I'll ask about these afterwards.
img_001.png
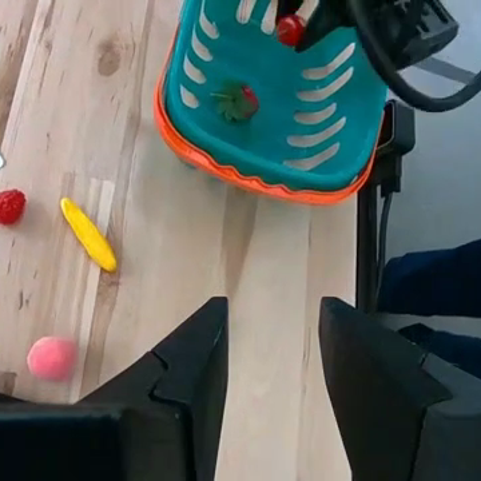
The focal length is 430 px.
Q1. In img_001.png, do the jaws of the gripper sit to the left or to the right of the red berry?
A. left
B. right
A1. B

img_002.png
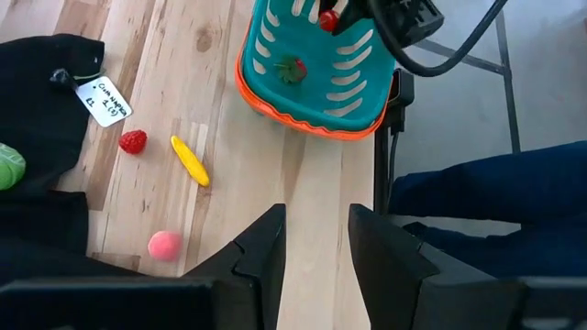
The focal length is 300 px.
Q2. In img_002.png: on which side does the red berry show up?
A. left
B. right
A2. A

